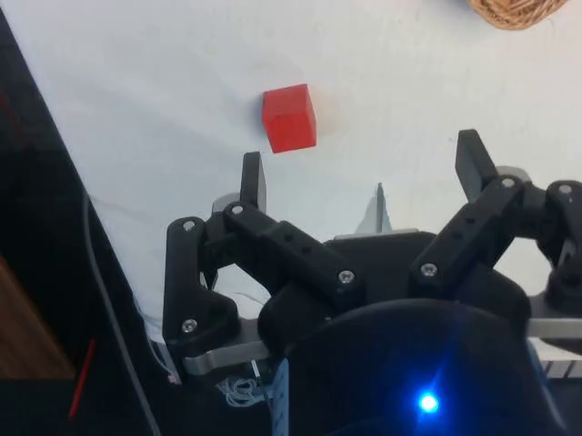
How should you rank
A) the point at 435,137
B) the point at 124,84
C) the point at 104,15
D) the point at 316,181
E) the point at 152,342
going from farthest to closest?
the point at 152,342, the point at 316,181, the point at 435,137, the point at 124,84, the point at 104,15

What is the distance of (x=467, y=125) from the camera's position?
0.636 meters

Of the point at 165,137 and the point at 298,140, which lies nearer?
the point at 298,140

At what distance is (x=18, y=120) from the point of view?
155.5cm

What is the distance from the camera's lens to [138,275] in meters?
0.850

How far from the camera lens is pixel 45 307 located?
4.129ft

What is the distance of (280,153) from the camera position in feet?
2.198

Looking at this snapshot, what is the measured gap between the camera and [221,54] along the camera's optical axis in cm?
57.9

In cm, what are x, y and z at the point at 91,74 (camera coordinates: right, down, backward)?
(-21.7, -16.6, -60.0)

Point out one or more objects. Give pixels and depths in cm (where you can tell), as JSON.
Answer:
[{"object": "basket", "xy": [518, 12]}, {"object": "cube", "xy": [289, 119], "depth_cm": 57.5}]

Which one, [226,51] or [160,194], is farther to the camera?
[160,194]

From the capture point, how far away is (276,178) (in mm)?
699

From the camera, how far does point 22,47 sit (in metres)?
0.581

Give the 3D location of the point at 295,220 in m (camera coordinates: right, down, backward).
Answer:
(0.003, -0.010, -0.750)

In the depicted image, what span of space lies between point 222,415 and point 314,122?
26.88 inches

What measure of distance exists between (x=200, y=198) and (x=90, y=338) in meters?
0.625

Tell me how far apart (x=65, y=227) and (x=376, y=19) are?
1109 mm

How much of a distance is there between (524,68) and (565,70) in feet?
0.141
